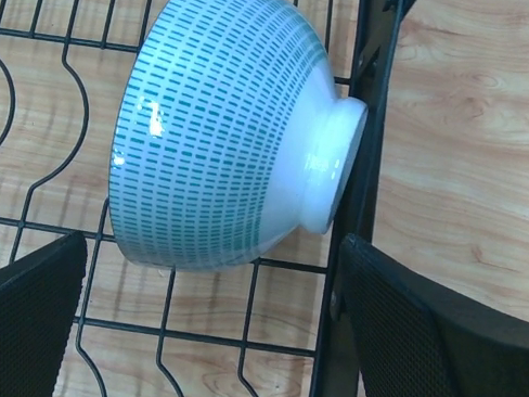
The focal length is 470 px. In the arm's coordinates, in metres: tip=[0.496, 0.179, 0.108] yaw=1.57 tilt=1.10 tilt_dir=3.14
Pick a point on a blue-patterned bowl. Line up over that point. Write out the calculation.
Blue-patterned bowl: at (233, 152)
Going straight down, the gripper lands at: (212, 243)
Offset right in the image ≈ 0.006 m
Offset up in the image ≈ 0.022 m
Image right, in the arm's axes = (cos(yaw), sin(yaw)) = (cos(1.57), sin(1.57)) = (0.001, 1.000)
Image up, in the arm's axes = (-sin(yaw), cos(yaw)) = (-1.000, 0.001)
Move = offset right * image right + offset up * image up = 0.006 * (0.001, 1.000) + 0.022 * (-1.000, 0.001) = (-0.022, 0.006) m
Goal = tip + move = (0.496, 0.179) + (-0.022, 0.006) = (0.474, 0.185) m
Distance to move = sqrt((-0.022)^2 + 0.006^2) = 0.023 m
Lined up to begin with (within 0.02 m)? 0.023 >= 0.02, so no
